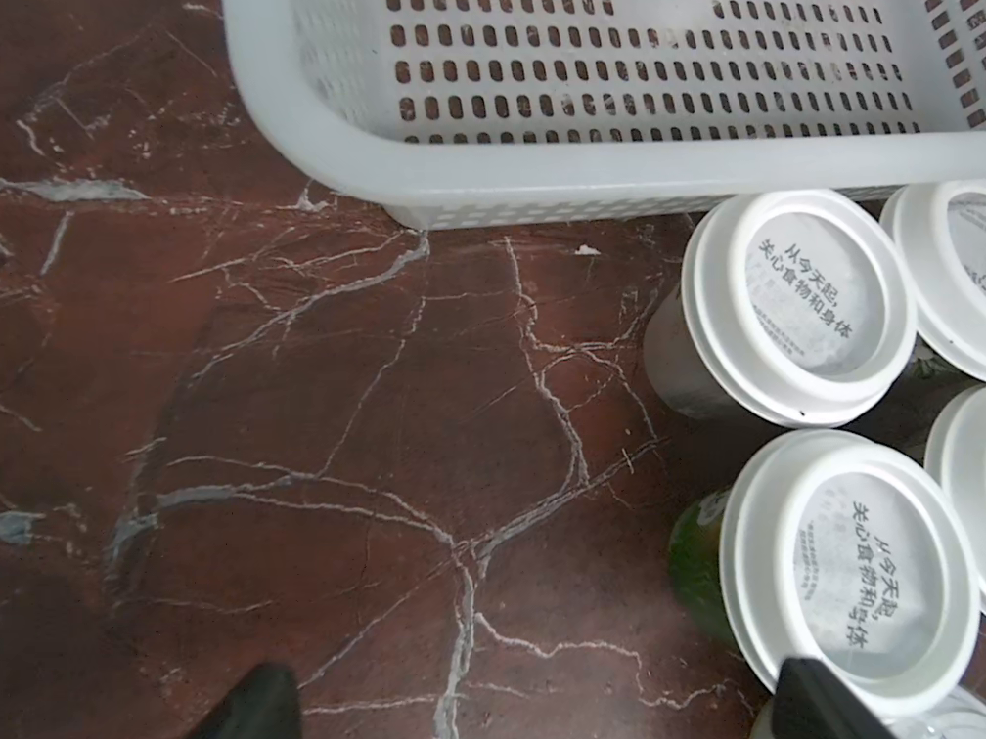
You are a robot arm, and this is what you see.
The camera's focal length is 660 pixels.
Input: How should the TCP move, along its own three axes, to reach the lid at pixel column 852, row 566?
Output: Right 0.088 m, then down 0.052 m, then forward 0.071 m.
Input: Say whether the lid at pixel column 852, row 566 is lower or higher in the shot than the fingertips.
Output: Higher.
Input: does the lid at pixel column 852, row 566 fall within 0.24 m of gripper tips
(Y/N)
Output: Y.
